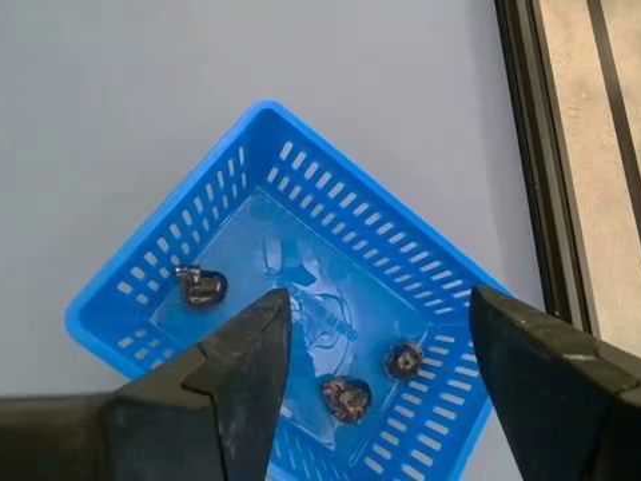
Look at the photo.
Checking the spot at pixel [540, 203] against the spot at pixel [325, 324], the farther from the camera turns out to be the spot at pixel [540, 203].
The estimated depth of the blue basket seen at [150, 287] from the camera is 18.1 centimeters.
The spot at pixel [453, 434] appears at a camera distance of 17.6 centimeters.
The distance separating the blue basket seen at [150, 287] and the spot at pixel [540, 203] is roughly 22.8 centimeters.
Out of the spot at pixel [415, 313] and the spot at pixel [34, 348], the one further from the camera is the spot at pixel [415, 313].
